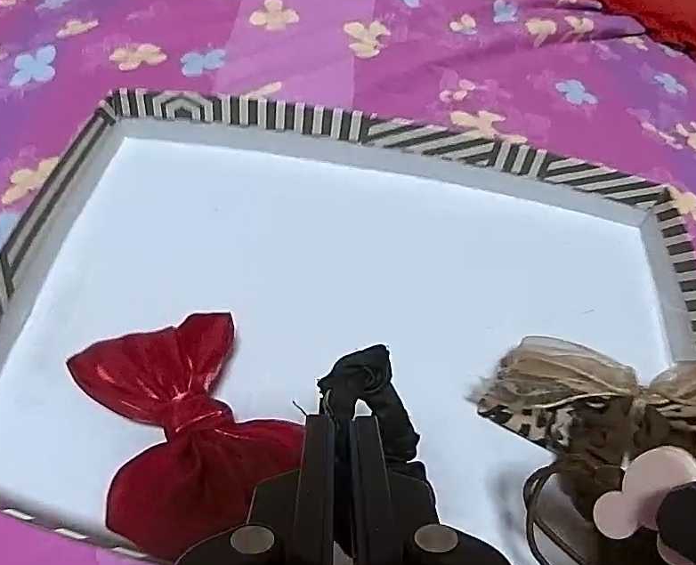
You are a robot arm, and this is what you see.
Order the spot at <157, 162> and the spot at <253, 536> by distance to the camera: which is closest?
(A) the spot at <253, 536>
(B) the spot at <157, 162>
A
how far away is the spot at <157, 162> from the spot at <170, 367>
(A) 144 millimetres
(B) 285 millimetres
A
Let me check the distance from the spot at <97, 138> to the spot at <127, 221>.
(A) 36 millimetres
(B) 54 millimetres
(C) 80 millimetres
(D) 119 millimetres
B
